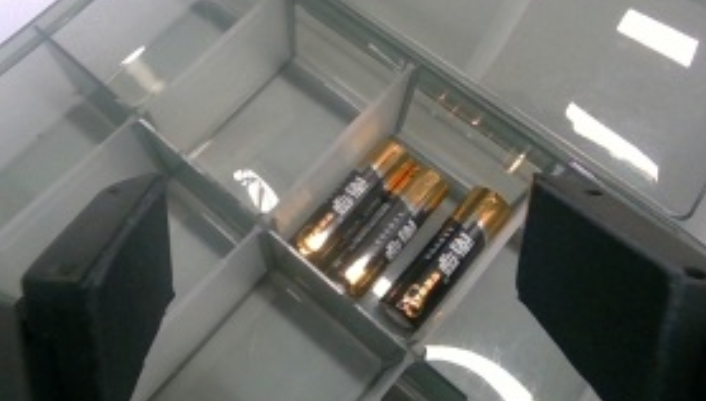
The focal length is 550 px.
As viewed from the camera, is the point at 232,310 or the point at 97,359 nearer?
the point at 97,359

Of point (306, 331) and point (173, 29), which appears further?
point (173, 29)

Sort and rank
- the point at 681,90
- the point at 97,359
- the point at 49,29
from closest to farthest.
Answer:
the point at 97,359, the point at 49,29, the point at 681,90

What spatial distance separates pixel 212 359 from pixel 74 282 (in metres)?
0.106

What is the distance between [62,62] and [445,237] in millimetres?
132

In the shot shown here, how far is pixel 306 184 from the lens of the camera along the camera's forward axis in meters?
0.147

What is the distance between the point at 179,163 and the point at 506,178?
108mm

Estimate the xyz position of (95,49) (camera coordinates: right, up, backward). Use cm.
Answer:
(-9.3, 5.5, -18.9)

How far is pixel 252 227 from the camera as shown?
15.0cm

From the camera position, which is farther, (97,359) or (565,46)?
(565,46)

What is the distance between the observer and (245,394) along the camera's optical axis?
160 millimetres

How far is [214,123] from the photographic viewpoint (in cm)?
18.5

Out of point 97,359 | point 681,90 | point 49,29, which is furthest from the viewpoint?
point 681,90

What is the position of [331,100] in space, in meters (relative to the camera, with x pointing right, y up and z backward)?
(-0.008, 0.036, -0.198)

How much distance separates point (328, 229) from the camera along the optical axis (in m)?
0.164

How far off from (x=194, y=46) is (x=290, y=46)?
0.128 feet

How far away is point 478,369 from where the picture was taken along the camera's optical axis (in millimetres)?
168

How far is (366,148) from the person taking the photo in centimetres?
17.2

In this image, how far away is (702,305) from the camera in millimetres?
71

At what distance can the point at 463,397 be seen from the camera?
0.417 feet

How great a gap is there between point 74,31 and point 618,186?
184 mm

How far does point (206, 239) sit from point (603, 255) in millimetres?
124

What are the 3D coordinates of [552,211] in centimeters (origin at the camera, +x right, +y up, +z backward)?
(3.2, -0.2, -9.4)
